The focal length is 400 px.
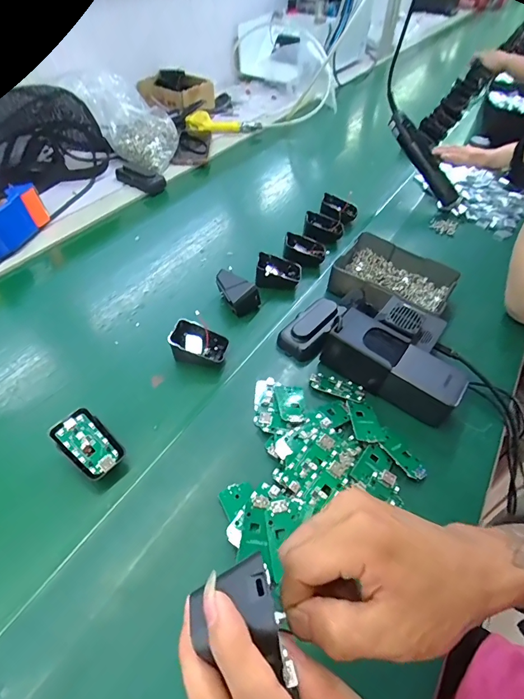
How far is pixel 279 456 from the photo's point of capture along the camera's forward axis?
0.403 meters

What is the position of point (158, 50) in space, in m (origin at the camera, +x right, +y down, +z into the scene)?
(-0.324, -0.933, 1.249)

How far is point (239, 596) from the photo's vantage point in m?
0.185

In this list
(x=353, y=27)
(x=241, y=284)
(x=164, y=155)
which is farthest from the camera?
(x=353, y=27)

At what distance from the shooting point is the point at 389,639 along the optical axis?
0.190 m

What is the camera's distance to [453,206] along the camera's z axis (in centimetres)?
77.7

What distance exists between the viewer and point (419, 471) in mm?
416

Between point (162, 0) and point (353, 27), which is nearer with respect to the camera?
point (162, 0)

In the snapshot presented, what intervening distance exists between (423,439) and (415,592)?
0.895 feet

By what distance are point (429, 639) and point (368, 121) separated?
170.1 cm

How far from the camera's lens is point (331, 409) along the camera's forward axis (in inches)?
17.85

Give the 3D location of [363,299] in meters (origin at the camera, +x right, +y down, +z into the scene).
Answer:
(0.137, -0.067, 0.542)

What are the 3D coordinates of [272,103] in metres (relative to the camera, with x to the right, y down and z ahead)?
(0.031, -0.735, 1.197)

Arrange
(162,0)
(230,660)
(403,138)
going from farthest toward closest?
1. (162,0)
2. (403,138)
3. (230,660)

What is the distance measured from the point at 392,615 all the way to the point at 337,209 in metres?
0.653

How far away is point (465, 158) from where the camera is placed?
38.48 inches

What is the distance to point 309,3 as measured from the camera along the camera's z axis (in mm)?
1364

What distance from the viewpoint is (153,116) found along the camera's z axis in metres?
0.880

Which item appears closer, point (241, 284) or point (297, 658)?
point (297, 658)

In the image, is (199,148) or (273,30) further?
(273,30)

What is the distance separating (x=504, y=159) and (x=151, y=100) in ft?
2.768

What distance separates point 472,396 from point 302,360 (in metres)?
0.211

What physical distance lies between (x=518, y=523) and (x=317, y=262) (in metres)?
0.462
